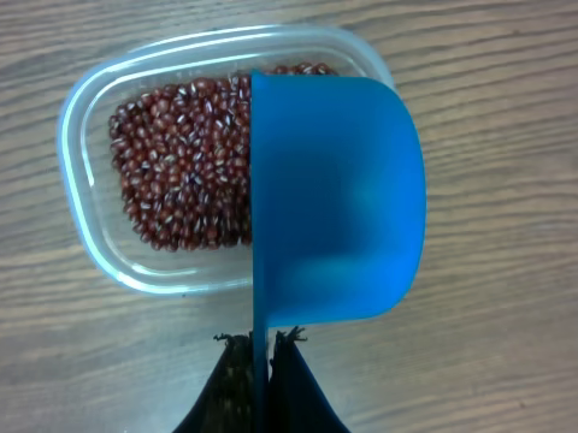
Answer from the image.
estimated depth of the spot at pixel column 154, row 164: 20.3 centimetres
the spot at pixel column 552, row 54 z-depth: 26.8 centimetres
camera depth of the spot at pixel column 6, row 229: 24.0 centimetres
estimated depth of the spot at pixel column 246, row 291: 26.9 centimetres
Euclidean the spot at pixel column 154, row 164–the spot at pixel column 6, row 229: 12.1 centimetres
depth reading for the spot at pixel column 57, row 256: 24.7 centimetres
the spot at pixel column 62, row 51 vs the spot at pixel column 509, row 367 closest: the spot at pixel column 62, row 51
